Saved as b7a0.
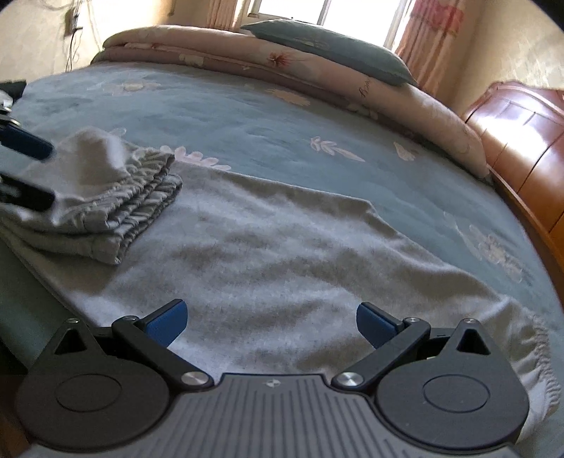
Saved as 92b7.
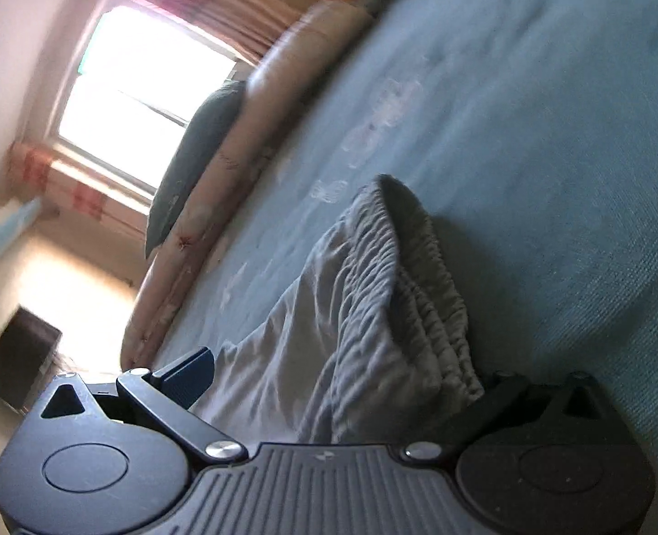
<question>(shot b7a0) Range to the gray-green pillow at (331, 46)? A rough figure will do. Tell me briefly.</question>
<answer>The gray-green pillow at (331, 46) sits about 0.77 m away.</answer>
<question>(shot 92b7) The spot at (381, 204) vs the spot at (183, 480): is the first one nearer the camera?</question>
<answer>no</answer>
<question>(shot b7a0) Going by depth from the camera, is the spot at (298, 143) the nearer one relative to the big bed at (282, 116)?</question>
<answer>yes</answer>
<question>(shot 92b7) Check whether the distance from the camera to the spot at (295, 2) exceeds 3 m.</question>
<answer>no</answer>
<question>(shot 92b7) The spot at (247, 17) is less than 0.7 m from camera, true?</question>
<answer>no</answer>
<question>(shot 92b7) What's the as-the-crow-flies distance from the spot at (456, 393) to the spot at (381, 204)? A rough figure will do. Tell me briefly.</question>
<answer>That's roughly 0.09 m.</answer>
